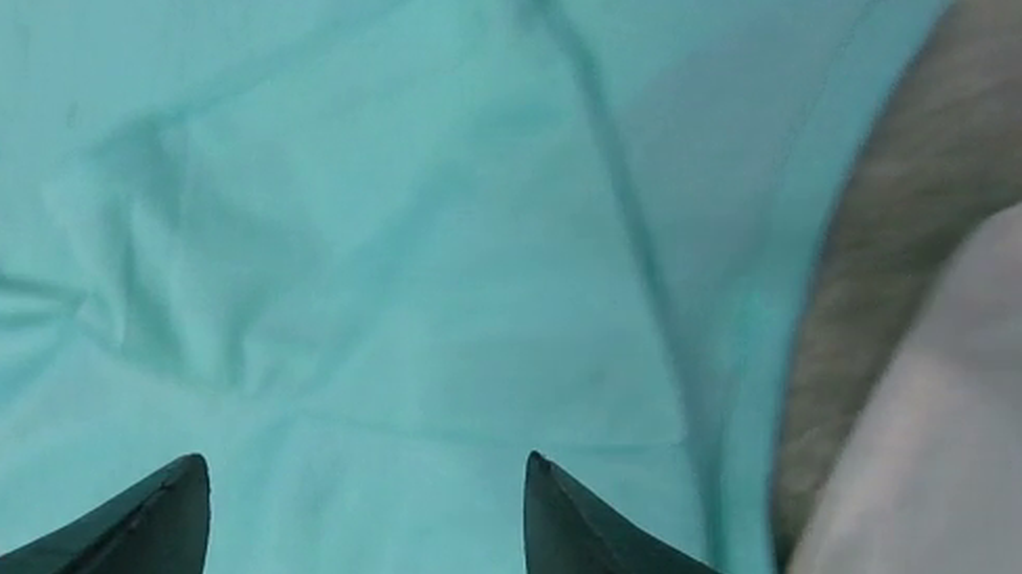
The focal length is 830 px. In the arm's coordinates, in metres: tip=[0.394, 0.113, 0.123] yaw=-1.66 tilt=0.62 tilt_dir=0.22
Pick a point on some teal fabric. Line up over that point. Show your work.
Teal fabric: at (363, 189)
Where the gripper would land: (453, 334)
Error right in the image ≈ -0.027 m
Error up in the image ≈ 0.043 m
Image right, in the arm's axes = (cos(yaw), sin(yaw)) = (cos(-1.66), sin(-1.66)) = (-0.089, -0.996)
Image up, in the arm's axes = (-sin(yaw), cos(yaw)) = (0.996, -0.089)
Move = error right × image right + error up × image up = -0.027 × (-0.089, -0.996) + 0.043 × (0.996, -0.089) = (0.045, 0.023) m
New position = tip + move = (0.394, 0.113) + (0.045, 0.023) = (0.439, 0.136) m
Length of the move = √(0.045² + 0.023²) = 0.051 m
Lined up before moving (within 0.02 m)? 0.051 ≥ 0.02, so no
